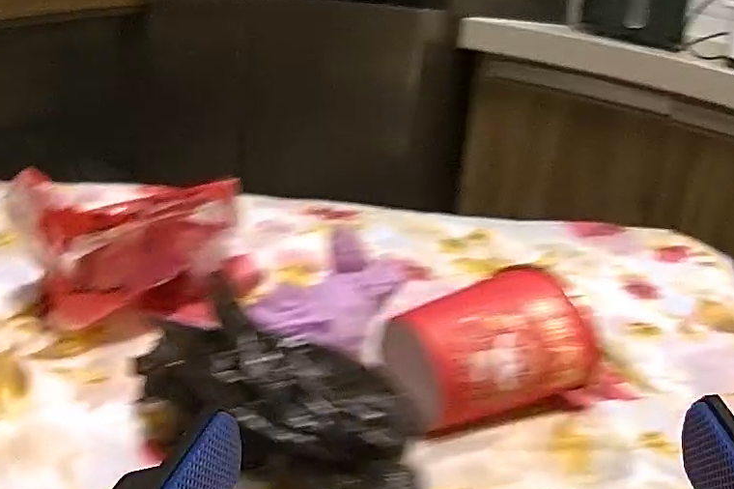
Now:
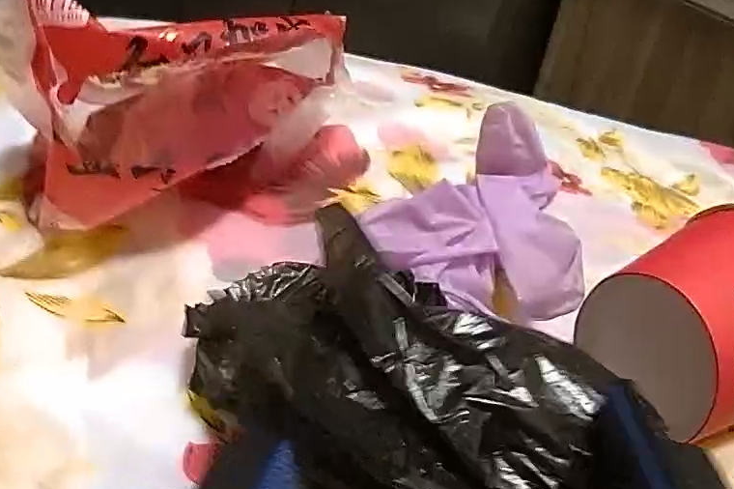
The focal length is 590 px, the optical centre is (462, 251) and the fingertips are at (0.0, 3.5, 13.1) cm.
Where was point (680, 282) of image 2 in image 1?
[422, 319]
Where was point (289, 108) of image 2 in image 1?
[201, 246]
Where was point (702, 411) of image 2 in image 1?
[436, 396]
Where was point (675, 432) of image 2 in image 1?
[428, 414]
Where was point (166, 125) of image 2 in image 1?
[124, 262]
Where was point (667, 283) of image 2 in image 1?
[413, 321]
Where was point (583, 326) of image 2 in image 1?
[384, 360]
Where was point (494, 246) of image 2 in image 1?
[326, 317]
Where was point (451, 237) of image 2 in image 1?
[295, 313]
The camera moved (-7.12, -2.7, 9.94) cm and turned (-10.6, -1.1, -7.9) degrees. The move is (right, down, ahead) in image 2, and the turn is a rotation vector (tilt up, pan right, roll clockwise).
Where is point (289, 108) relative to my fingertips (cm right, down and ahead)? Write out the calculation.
In image 1: (201, 246)
Lens distortion: too large to triangulate
Estimated depth ~ 20.5 cm
Right of the camera ~ -6.3 cm
Down from the camera ~ -5.2 cm
From the fingertips = (right, down, depth) - fingertips = (-6.3, -5.2, 20.5) - (0.0, 3.5, 13.1) = (-6.3, -8.7, 7.4) cm
Between the fingers? no
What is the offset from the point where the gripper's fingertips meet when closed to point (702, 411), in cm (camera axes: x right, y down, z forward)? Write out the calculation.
In image 1: (436, 396)
Lens distortion: too large to triangulate
Estimated depth ~ 13.6 cm
Right of the camera ~ 6.0 cm
Down from the camera ~ 4.0 cm
From the fingertips = (right, down, depth) - fingertips = (6.0, 4.0, 13.6) - (0.0, 3.5, 13.1) = (6.0, 0.5, 0.5) cm
Between the fingers? no
